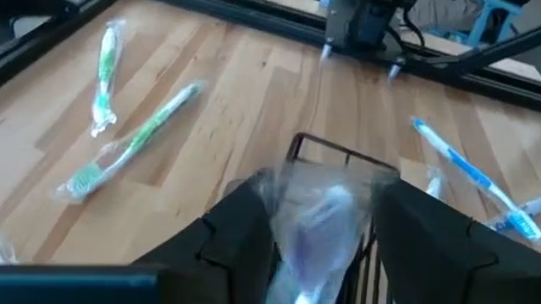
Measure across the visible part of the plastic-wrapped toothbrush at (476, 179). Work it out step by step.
Real size ~ 19.2 cm
Edge pixels: (412, 118), (540, 239)
Size in the image = sqrt((540 - 412)**2 + (239 - 118)**2) = 176 px
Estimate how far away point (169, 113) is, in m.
0.392
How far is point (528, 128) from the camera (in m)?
0.556
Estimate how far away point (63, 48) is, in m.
0.435
